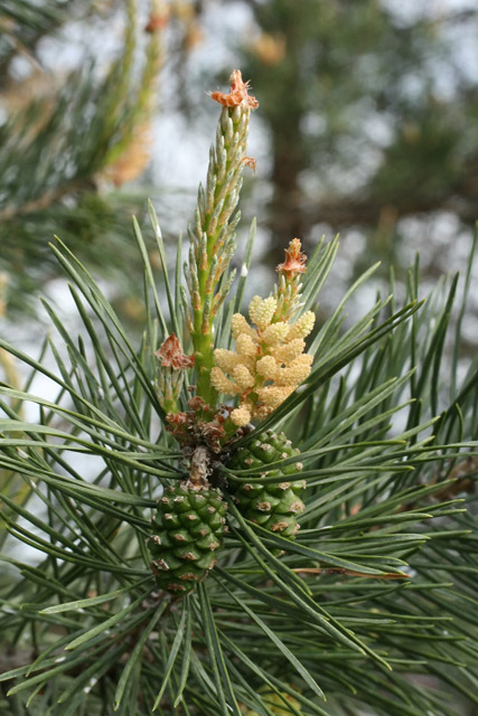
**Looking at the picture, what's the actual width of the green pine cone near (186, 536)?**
Approx. 1.9 cm

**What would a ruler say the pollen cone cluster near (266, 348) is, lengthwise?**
Approx. 5.4 cm

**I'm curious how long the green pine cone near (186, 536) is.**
Approx. 3.0 cm

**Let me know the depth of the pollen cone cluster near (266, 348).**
Approx. 29.4 cm

